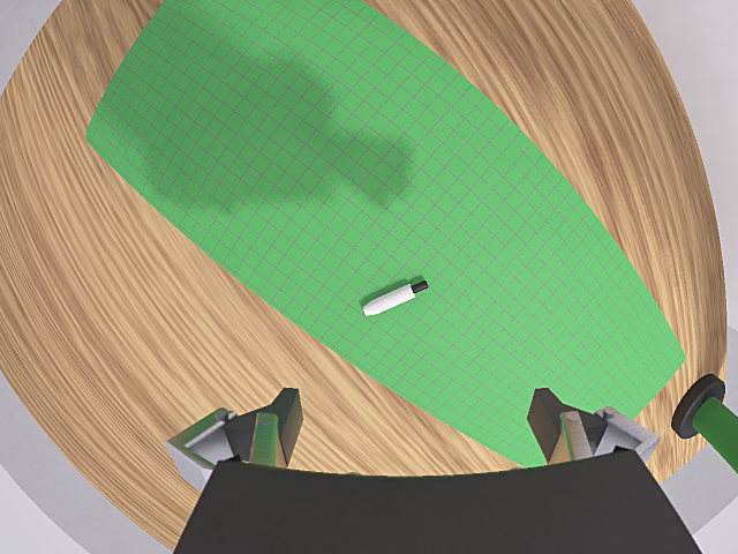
Question: Give the depth of the plug @ [393, 298] relative to the camera. Measure in mm. Roughly is fine. Leave out the unit.
Answer: 222

Question: The surface at [497, 90] nearer to the lens than the surface at [584, 294]? (Y/N)
Answer: Y

Question: the depth at the surface at [326, 301]? Measure in mm. Roughly is fine. Leave out the unit.
Answer: 234

Question: i need the depth for the surface at [419, 321]
Measure in mm. Roughly is fine. Leave out the unit.
Answer: 236

Question: how far the plug @ [393, 298] from the surface at [326, 301]
Measure in mm. Roughly is fine. Leave out the unit.
Answer: 47

Question: The surface at [498, 72] — depth? Measure in mm. Roughly is fine. Leave out the unit.
Answer: 184

Question: Length of the straight line joining the surface at [497, 90] and the surface at [498, 72]? Measure in mm. Roughly is fine. Leave out the unit.
Answer: 14

Question: Distance of the surface at [88, 166] from camera < 89 millimeters? (Y/N)
Answer: N

